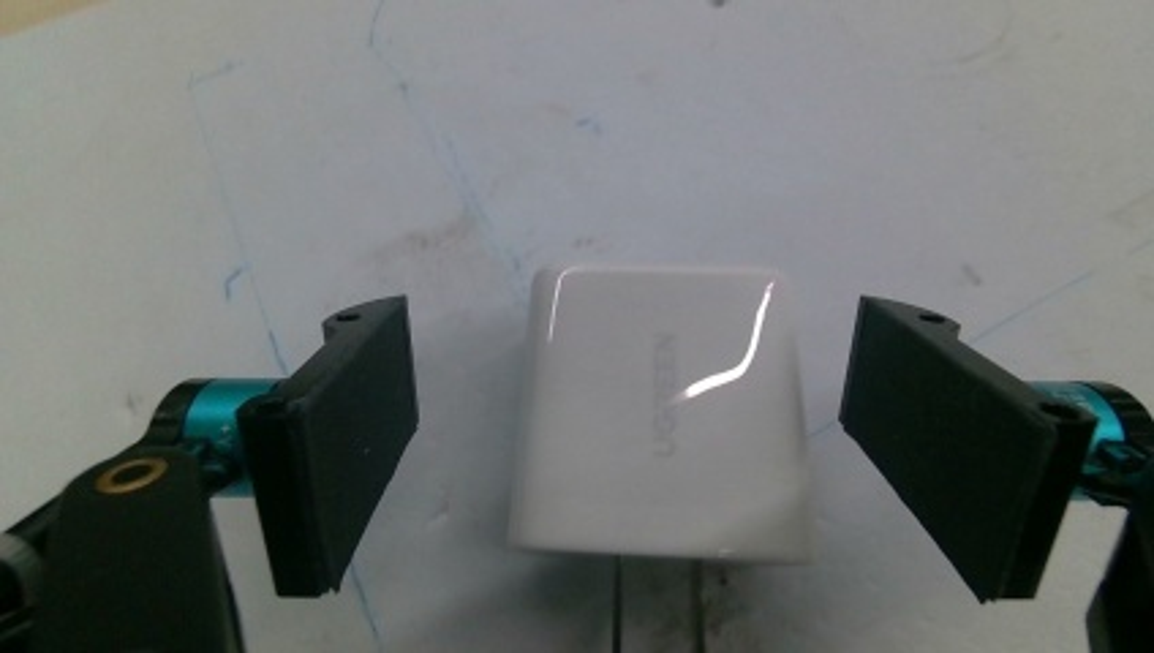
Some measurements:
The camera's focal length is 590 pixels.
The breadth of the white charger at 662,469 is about 43 millimetres.
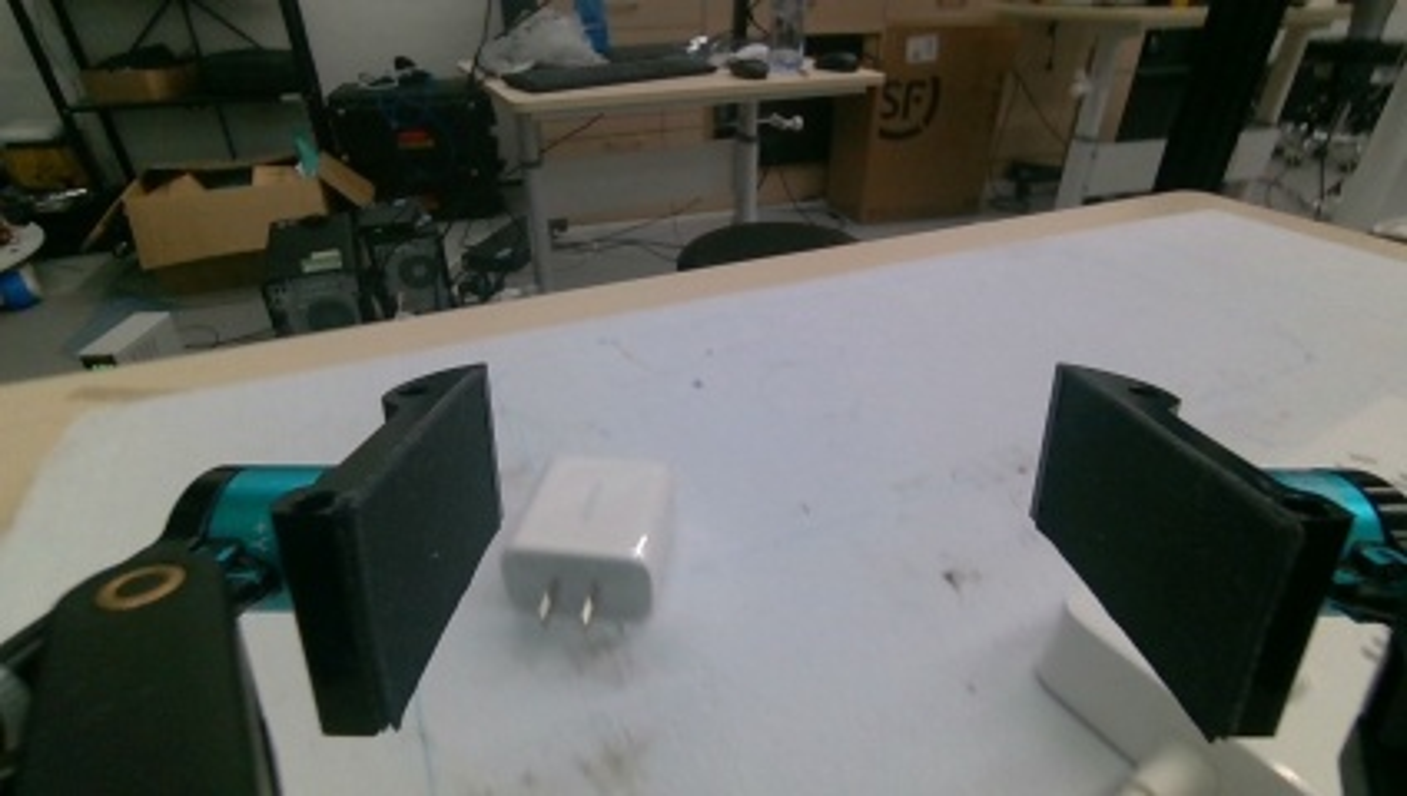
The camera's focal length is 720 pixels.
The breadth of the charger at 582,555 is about 46 millimetres.
